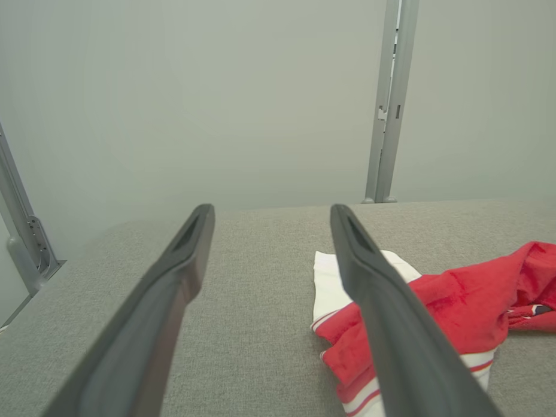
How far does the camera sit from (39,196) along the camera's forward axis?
77.4cm

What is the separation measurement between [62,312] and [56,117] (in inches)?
23.45

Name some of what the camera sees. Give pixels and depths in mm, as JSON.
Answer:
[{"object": "garment", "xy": [474, 297], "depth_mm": 255}]

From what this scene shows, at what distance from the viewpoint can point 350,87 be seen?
28.51 inches

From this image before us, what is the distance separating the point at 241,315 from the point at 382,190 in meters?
0.672

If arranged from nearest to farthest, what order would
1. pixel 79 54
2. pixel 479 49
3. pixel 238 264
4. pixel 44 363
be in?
pixel 44 363
pixel 238 264
pixel 79 54
pixel 479 49

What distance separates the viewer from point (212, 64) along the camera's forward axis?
673mm

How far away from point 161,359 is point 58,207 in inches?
37.32

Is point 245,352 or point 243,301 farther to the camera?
point 243,301

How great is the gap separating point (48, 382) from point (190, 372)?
0.128 m

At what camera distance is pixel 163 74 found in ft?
2.202

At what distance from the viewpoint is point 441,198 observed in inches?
34.83

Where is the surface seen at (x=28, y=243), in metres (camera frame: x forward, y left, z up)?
(0.797, 0.732, -0.105)

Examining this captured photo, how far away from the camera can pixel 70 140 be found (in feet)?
2.349

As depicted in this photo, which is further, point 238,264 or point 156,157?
point 156,157

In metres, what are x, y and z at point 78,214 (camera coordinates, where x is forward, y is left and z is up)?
(0.809, 0.581, -0.018)

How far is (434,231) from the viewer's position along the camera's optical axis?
0.444 meters

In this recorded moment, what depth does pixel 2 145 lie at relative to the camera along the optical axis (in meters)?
0.687
